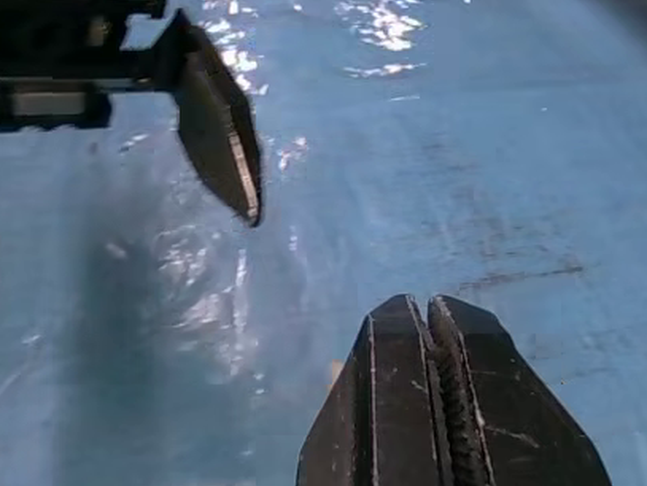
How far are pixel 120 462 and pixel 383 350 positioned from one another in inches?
6.77

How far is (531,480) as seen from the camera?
0.200 ft

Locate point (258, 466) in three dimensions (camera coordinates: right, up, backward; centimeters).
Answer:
(-2.3, -7.8, -21.8)

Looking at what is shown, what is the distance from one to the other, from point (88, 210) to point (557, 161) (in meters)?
0.256

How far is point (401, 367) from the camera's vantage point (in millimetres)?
76

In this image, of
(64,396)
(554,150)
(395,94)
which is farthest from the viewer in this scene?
(395,94)

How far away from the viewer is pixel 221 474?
216 millimetres

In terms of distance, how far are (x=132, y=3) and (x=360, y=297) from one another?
150 mm

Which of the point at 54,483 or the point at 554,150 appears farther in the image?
the point at 554,150

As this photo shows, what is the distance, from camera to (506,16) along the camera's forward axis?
1.612ft

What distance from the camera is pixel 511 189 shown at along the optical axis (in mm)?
336

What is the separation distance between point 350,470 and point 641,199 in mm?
319

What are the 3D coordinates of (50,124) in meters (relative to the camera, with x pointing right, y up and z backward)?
(-0.083, 0.036, -0.194)

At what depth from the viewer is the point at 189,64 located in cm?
18.6

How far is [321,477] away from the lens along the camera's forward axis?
66mm

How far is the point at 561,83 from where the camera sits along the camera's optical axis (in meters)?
0.419

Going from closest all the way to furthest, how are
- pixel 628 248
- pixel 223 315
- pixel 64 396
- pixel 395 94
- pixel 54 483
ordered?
pixel 54 483
pixel 64 396
pixel 223 315
pixel 628 248
pixel 395 94

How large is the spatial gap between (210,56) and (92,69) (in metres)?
0.036

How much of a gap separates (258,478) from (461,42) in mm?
358

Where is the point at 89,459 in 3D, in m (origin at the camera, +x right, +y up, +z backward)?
(-0.081, -0.076, -0.220)

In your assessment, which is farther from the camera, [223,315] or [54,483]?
[223,315]

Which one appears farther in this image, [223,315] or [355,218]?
[355,218]

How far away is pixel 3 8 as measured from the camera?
16.8cm
